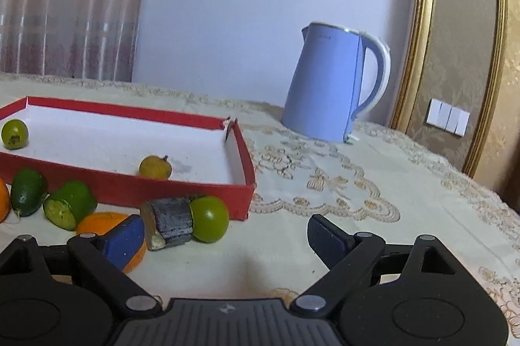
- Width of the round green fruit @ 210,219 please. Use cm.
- 2.8 centimetres.
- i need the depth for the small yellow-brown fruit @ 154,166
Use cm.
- 26.8 centimetres.
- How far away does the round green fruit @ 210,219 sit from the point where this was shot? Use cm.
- 20.4 centimetres.
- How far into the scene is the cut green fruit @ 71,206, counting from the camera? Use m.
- 0.182 metres.
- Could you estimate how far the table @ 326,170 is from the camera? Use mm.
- 395 millimetres.
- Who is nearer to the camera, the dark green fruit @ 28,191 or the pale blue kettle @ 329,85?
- The dark green fruit.
